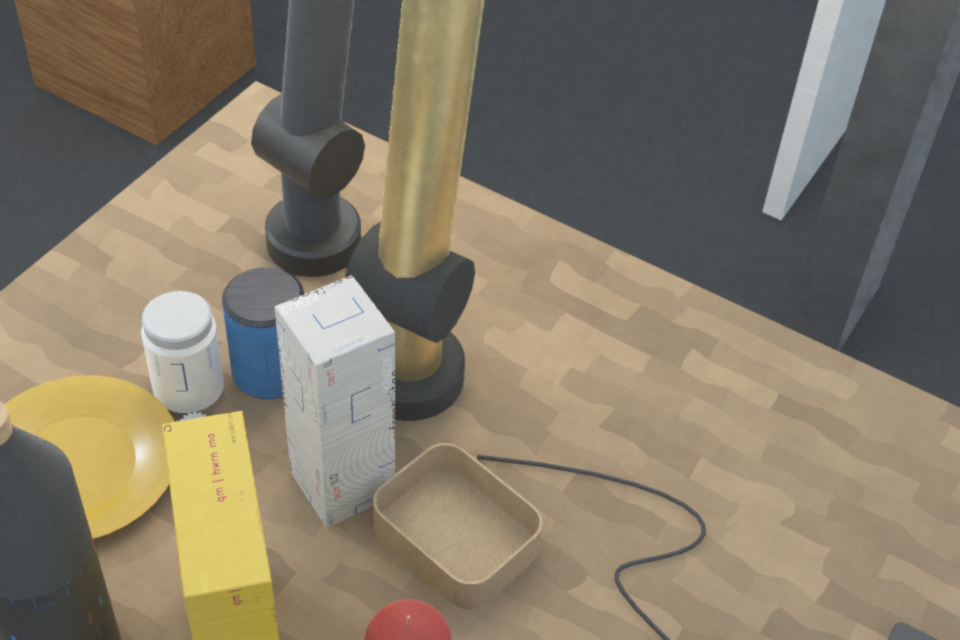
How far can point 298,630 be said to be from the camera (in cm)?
117.5

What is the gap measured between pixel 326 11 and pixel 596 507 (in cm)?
50.2

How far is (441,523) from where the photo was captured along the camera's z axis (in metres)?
1.25

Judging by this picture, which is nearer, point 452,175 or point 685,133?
point 452,175

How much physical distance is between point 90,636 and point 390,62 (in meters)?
1.89

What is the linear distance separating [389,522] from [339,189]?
1.158ft

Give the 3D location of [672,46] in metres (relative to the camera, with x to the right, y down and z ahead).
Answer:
(0.393, -0.558, 2.890)

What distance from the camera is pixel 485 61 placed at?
2829 millimetres

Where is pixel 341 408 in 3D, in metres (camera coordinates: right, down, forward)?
(-0.111, 0.071, 1.133)

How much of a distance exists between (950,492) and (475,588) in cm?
45.8

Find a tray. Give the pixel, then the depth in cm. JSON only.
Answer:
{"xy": [457, 525], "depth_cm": 124.8}

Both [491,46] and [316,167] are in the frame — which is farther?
[491,46]

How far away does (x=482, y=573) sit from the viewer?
121.6 cm

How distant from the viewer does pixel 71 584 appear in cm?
102.5

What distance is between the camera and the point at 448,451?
126.7cm

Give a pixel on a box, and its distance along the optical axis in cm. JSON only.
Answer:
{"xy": [219, 530], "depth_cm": 98.5}

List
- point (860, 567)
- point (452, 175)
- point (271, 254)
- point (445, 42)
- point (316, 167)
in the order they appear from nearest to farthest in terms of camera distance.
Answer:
point (445, 42) → point (452, 175) → point (860, 567) → point (316, 167) → point (271, 254)

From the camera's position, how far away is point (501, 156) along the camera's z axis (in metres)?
2.64

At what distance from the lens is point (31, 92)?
2.70 meters
